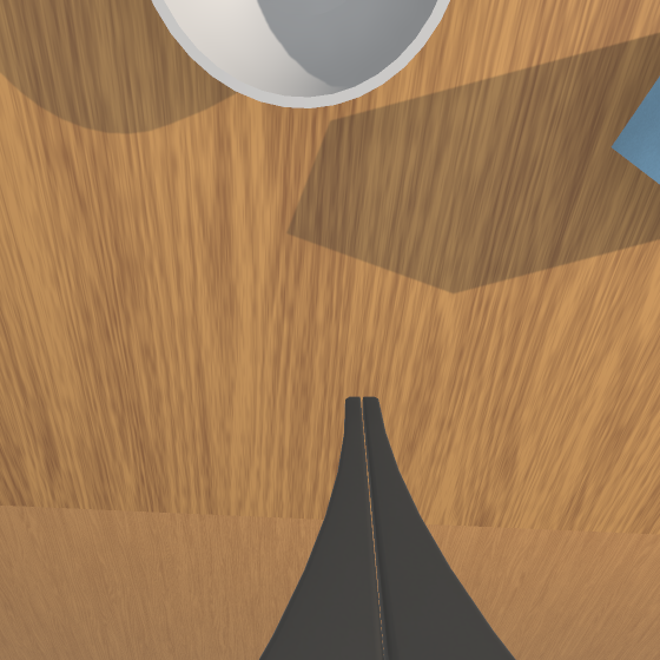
* **est. distance the surface at <197, 79> to the surface at <52, 543>:** 1948 millimetres.
* **farther of the surface at <111, 616> and the surface at <5, 261>:** The surface at <111, 616>.
* **depth of the surface at <197, 79>:** 184 millimetres.
* **the surface at <111, 616> distance from the surface at <297, 377>:** 2176 millimetres.
* **spatial distance the surface at <5, 261> to the surface at <460, 196>:** 177 millimetres.
* **depth separation the surface at <297, 377> to the surface at <52, 543>:** 1522 millimetres.
